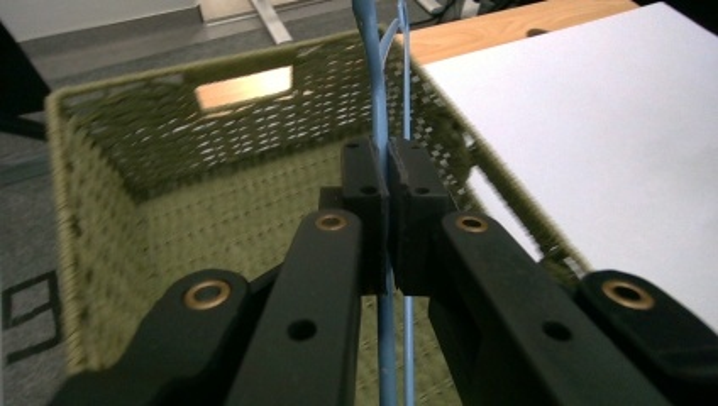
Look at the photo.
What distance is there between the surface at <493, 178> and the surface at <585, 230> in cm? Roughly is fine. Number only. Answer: 18
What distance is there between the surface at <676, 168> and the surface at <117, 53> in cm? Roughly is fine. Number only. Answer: 187
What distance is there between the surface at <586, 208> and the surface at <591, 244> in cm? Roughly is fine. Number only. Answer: 4
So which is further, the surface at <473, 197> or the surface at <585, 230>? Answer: surface at <585, 230>
